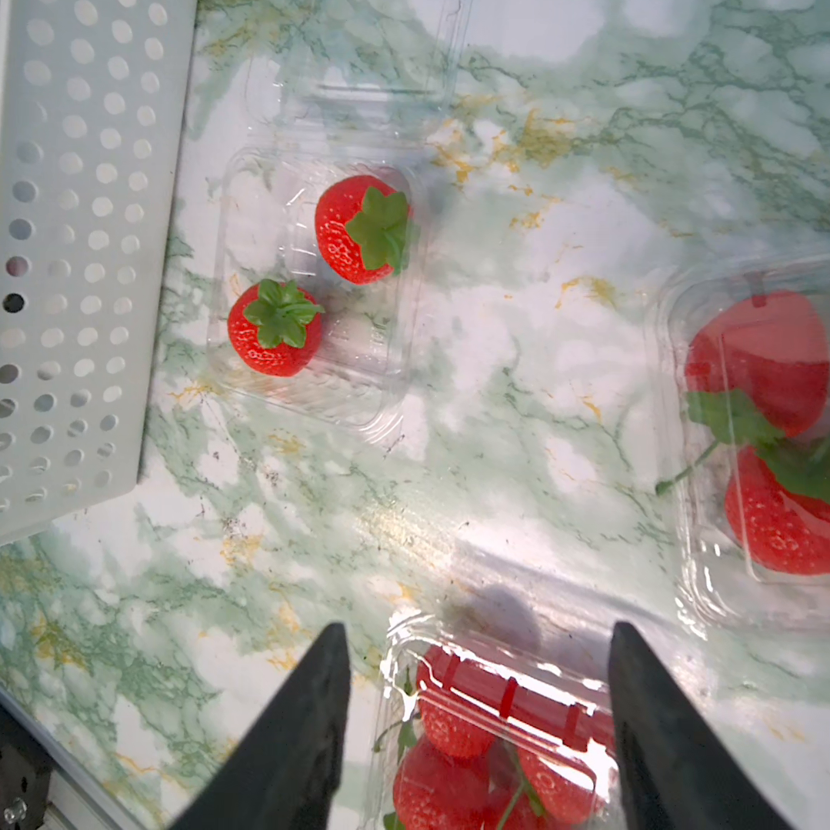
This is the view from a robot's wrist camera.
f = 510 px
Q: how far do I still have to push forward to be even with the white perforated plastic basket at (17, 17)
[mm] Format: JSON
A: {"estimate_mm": 159}
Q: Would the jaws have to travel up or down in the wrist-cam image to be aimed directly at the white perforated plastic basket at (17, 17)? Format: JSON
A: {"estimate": "up"}
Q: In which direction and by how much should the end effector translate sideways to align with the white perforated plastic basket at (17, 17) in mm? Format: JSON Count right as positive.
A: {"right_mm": -168}
